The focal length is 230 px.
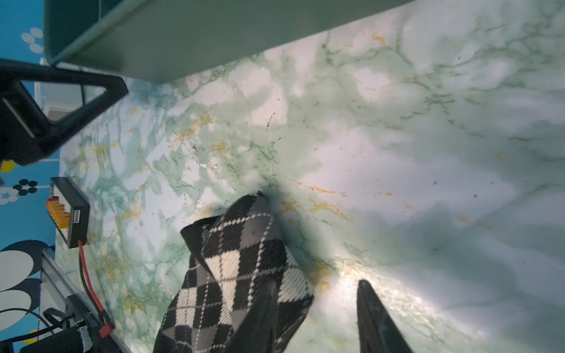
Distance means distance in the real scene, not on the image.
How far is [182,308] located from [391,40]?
0.892 ft

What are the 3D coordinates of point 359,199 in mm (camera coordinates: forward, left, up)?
(132, -47, -13)

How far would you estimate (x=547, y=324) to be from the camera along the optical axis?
8.3cm

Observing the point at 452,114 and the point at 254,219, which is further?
the point at 254,219

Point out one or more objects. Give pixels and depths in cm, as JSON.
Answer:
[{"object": "socks", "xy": [240, 265], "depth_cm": 15.3}]

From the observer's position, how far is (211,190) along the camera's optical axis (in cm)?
22.3

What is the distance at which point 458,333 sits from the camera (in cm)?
10.3

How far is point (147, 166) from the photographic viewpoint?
0.985 ft

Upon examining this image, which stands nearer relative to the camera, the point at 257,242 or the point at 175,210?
the point at 257,242

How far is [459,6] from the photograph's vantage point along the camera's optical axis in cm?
9.7

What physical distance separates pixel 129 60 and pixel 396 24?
20.4 cm

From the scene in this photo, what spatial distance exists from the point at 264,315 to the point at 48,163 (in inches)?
28.37

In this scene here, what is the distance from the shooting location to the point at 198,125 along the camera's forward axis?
233 mm

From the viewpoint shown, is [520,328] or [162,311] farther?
[162,311]

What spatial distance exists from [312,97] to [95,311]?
0.466m

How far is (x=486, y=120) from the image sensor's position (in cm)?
9.2

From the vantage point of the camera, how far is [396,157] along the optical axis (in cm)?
11.8

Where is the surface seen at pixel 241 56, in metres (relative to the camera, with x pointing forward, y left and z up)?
(0.185, 0.032, 0.092)
